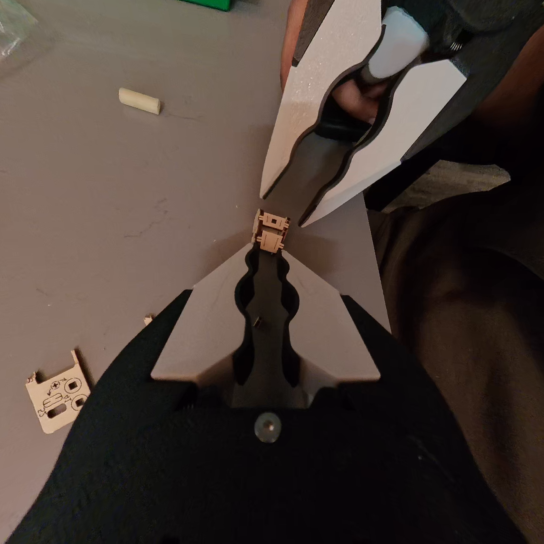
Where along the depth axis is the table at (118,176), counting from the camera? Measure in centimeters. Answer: Looks like 15.2cm.
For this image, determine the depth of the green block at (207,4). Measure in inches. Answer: 8.4in or so.
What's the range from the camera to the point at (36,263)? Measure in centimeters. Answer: 12.7cm or so.
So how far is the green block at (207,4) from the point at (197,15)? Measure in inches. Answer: Close to 0.6in.
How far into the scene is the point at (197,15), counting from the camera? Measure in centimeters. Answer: Somewhere near 21.1cm.
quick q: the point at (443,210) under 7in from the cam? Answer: no
